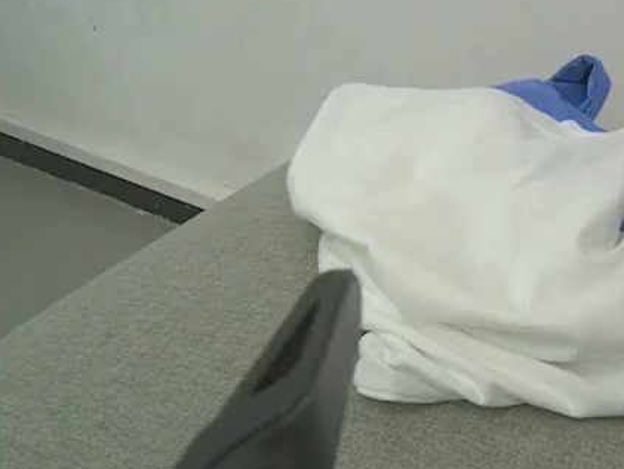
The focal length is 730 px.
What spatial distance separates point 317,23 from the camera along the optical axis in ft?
2.697

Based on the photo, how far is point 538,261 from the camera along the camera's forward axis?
300 millimetres

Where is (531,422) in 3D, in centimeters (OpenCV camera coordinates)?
(8.5, 7.5, 28.6)

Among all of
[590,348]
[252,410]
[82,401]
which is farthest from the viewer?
[82,401]

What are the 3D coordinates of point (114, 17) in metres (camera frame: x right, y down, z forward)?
(-0.241, -0.275, 1.012)

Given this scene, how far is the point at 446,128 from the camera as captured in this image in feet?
1.277

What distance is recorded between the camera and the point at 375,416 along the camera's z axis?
30.3 centimetres

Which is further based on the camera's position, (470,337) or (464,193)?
(464,193)

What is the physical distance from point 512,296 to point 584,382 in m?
0.045

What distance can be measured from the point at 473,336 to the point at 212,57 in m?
0.722

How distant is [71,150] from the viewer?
1216 millimetres

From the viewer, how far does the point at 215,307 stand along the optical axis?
1.254 feet

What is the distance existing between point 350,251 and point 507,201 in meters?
0.075

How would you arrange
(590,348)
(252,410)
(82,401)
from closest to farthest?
(252,410)
(590,348)
(82,401)

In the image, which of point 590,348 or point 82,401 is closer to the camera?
point 590,348

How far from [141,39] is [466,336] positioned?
809 mm

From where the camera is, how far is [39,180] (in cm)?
131.0

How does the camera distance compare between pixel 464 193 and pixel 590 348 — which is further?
pixel 464 193

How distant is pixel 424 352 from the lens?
29.9 cm

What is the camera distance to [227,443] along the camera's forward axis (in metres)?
0.079

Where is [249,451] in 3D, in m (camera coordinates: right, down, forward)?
(-0.006, 0.021, 0.077)

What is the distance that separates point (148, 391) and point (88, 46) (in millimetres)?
821

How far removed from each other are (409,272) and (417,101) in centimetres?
14.0
